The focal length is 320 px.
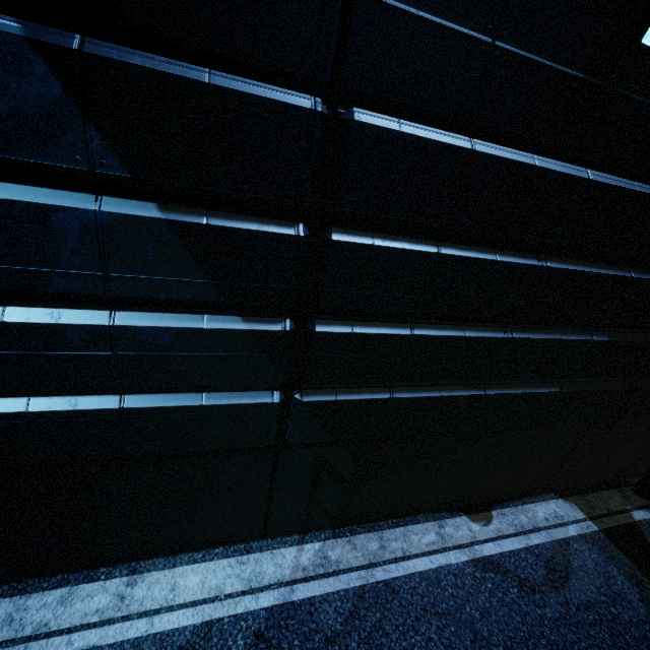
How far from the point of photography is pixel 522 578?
5.39 meters

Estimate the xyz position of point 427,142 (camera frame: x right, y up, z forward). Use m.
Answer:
(0.87, 1.56, 2.79)

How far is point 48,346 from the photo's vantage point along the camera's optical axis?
2.75m

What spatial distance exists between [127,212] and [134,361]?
4.37ft

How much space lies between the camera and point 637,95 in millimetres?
3322

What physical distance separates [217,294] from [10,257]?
1.46m

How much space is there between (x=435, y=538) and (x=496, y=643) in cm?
145

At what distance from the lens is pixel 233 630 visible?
164 inches

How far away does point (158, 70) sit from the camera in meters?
2.13

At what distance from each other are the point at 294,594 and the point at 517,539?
4220 mm

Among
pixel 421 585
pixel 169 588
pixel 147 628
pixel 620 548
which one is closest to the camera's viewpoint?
pixel 147 628

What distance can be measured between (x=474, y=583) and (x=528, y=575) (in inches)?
41.7

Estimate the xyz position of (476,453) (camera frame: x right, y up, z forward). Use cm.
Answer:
(263, -223, 564)

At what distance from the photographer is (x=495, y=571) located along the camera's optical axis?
213 inches

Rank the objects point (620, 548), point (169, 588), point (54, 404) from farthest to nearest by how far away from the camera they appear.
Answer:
point (620, 548) > point (169, 588) > point (54, 404)

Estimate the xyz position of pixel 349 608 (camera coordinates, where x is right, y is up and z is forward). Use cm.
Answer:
(35, -402, 460)

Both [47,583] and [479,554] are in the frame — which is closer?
[47,583]

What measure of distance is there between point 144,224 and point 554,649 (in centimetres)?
738

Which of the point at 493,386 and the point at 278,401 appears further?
the point at 493,386

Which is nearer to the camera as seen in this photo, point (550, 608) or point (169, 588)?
point (169, 588)

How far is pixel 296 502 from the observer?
195 inches

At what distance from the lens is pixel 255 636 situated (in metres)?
4.16

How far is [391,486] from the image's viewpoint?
5430 mm
